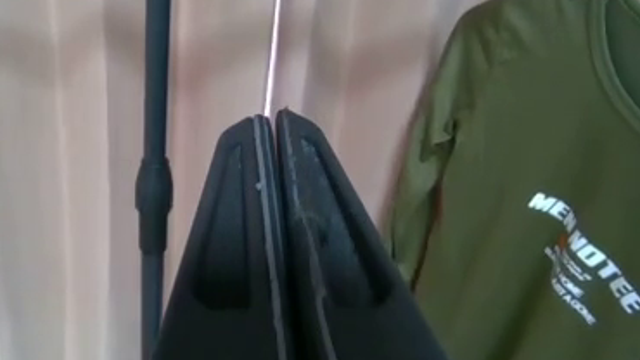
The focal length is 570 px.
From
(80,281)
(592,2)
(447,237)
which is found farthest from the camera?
(80,281)

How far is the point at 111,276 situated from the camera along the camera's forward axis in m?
0.85

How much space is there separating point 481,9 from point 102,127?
474mm

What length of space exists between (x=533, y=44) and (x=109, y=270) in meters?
0.64

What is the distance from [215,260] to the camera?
0.307 ft

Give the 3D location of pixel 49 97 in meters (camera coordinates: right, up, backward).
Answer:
(-0.379, 0.115, -0.740)

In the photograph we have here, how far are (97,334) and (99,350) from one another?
3.4 cm

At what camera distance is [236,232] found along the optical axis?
100 millimetres

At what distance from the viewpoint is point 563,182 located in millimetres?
594

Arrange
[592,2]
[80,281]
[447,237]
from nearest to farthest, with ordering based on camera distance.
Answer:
[592,2] < [447,237] < [80,281]

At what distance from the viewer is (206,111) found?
0.78 metres

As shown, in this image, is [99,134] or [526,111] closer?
[526,111]

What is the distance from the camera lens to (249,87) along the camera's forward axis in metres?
0.74

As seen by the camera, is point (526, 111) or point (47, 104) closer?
point (526, 111)

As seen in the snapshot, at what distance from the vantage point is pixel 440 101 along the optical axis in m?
0.67

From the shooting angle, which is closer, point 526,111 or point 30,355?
point 526,111

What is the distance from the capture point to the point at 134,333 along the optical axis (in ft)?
3.08

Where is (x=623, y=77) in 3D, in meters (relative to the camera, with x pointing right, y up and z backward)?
(0.259, 0.090, -0.540)

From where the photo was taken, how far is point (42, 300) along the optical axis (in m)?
0.90

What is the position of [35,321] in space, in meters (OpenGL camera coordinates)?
(-0.486, -0.243, -0.910)

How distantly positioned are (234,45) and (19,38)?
27.8 centimetres

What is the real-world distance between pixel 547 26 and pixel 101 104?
0.51m

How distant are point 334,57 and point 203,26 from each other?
179 millimetres
